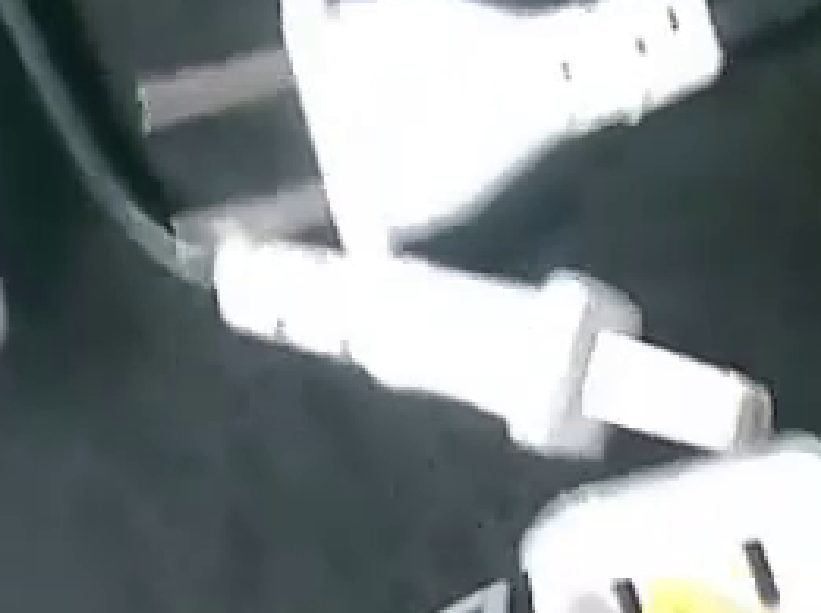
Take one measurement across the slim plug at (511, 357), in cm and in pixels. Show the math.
Real span ≈ 4.8 cm
Edges: (234, 328), (753, 384)
Span in the image = sqrt((753 - 234)^2 + (384 - 328)^2) = 522 px
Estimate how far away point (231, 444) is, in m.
0.137
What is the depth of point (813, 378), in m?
0.133
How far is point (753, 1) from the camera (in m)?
0.128
